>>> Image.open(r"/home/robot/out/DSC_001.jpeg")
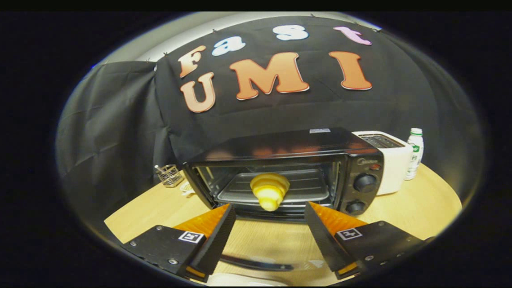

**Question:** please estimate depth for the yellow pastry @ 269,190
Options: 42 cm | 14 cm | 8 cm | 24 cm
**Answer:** 24 cm

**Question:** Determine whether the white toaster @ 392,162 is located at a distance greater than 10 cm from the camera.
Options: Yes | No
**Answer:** Yes

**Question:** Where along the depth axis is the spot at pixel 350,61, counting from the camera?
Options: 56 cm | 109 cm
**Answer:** 56 cm

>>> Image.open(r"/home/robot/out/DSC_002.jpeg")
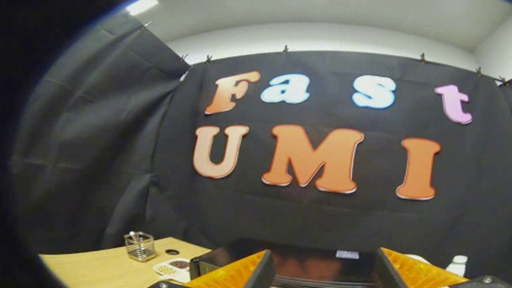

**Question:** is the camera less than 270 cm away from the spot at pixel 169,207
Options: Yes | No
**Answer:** Yes

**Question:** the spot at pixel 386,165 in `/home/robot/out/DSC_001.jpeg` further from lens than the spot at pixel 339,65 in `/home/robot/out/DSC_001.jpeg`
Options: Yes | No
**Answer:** No

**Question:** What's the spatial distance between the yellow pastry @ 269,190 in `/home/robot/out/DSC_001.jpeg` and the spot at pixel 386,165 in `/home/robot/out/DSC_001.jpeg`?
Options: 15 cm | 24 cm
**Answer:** 24 cm

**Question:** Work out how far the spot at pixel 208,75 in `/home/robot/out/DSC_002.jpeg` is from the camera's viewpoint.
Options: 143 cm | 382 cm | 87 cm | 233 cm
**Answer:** 143 cm

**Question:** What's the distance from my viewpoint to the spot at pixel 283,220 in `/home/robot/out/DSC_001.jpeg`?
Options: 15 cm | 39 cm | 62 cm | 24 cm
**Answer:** 24 cm

